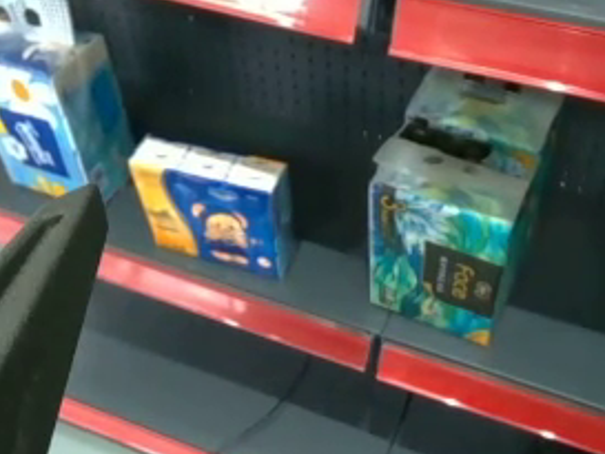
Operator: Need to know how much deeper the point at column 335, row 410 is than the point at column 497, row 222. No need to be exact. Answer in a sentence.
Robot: Along the optical axis, the point at column 335, row 410 is offset behind the point at column 497, row 222 by 17 inches.
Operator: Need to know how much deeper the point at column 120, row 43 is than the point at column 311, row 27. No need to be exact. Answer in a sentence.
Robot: Along the optical axis, the point at column 120, row 43 is offset behind the point at column 311, row 27 by 20 inches.
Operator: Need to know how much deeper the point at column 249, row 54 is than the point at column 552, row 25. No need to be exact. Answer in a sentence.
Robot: Along the optical axis, the point at column 249, row 54 is offset behind the point at column 552, row 25 by 19 inches.
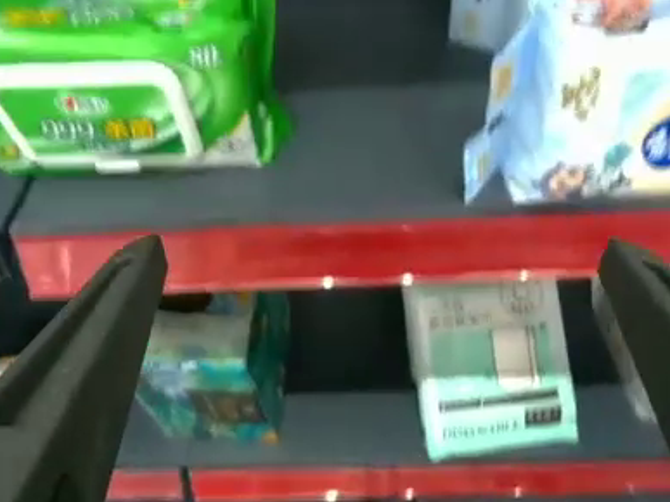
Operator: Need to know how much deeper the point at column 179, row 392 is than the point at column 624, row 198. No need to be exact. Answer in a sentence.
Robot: Along the optical axis, the point at column 179, row 392 is offset behind the point at column 624, row 198 by 9 inches.
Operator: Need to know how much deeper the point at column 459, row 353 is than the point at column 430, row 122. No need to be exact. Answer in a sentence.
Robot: Along the optical axis, the point at column 459, row 353 is offset behind the point at column 430, row 122 by 9 inches.
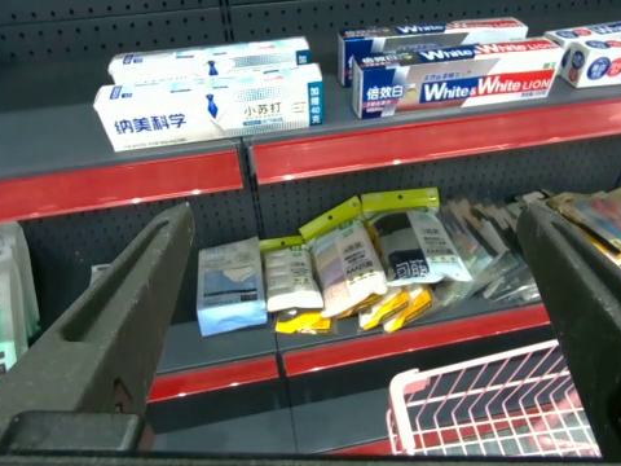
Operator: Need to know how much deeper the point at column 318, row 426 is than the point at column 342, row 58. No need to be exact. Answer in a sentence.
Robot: Along the optical axis, the point at column 318, row 426 is offset behind the point at column 342, row 58 by 20 inches.
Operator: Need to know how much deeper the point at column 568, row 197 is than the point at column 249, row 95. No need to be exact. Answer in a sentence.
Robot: Along the optical axis, the point at column 568, row 197 is offset behind the point at column 249, row 95 by 20 inches.
